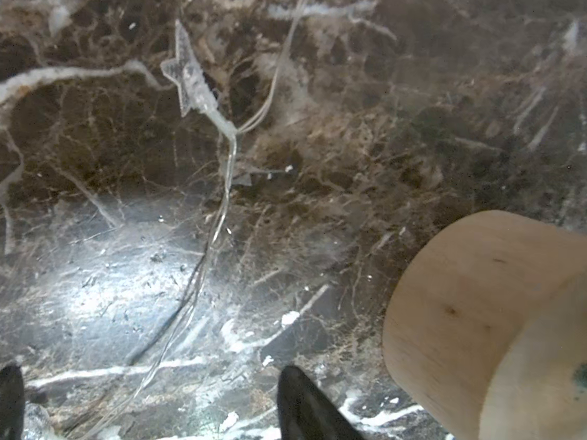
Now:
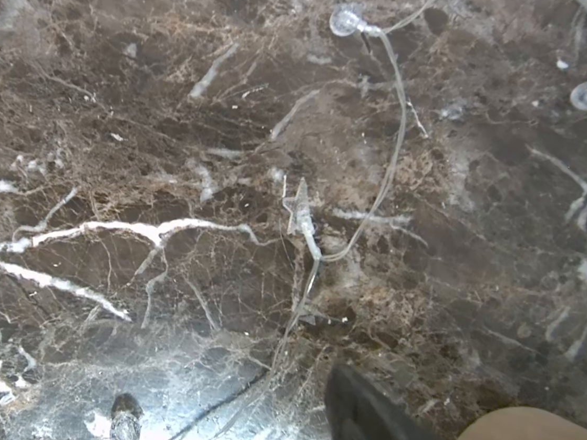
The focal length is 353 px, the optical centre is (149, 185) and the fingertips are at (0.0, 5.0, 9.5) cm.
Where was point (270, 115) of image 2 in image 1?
out of view
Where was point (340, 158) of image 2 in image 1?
out of view
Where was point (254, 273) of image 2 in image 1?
[160, 135]
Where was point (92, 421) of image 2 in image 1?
out of view
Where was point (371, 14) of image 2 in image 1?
out of view
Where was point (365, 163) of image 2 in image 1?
out of view
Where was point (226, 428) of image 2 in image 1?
[152, 334]
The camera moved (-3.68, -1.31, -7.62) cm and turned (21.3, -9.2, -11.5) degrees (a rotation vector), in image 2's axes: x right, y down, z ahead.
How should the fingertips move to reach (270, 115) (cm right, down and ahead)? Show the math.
In image 1: out of view, so can't triangulate
Estimated depth ~ 21.3 cm
Right of the camera ~ 7.3 cm
Down from the camera ~ -4.0 cm
From the fingertips = (right, down, depth) - fingertips = (7.3, -4.0, 21.3) - (0.0, 5.0, 9.5) = (7.3, -9.0, 11.8) cm
Between the fingers? no
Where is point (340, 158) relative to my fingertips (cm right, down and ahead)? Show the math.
In image 1: out of view, so can't triangulate
Estimated depth ~ 21.2 cm
Right of the camera = (x - centre x) * depth / focal length = (340 - 149) * 21.2 / 353 = 11.5 cm
Down from the camera = (y - centre y) * depth / focal length = (158 - 185) * 21.2 / 353 = -1.6 cm
From the fingertips = (right, down, depth) - fingertips = (11.5, -1.6, 21.2) - (0.0, 5.0, 9.5) = (11.5, -6.6, 11.7) cm
Between the fingers? no
